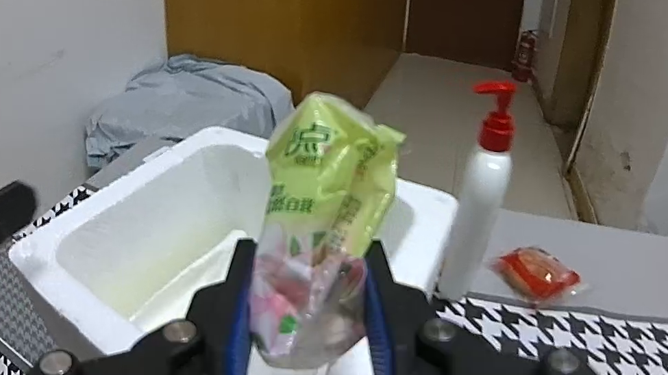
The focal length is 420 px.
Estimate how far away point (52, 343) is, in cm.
28.3
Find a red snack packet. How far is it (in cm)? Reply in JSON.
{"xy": [538, 275], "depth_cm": 34.8}
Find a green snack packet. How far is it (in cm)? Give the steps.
Location: (333, 161)
Opposite edges: (263, 224), (371, 240)
Span in the image = sqrt((371 - 263)**2 + (240 - 224)**2) = 109 px
Actual span ~ 2.8 cm
Distance = focal length * actual span / span in the image = 420 * 2.8 / 109 = 10.8 cm
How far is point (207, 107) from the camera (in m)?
1.28
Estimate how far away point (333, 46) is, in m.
1.75
